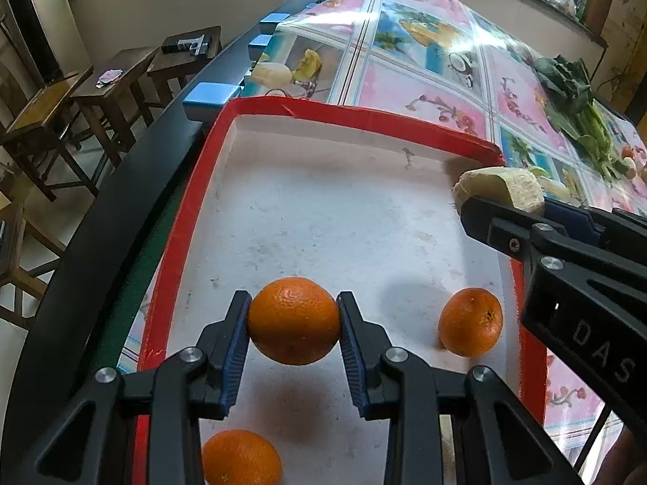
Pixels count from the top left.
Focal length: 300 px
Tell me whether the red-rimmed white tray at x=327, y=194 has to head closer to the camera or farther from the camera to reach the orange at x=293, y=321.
closer
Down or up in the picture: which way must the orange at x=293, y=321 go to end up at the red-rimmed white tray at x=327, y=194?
up
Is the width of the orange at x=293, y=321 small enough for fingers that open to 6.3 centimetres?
yes
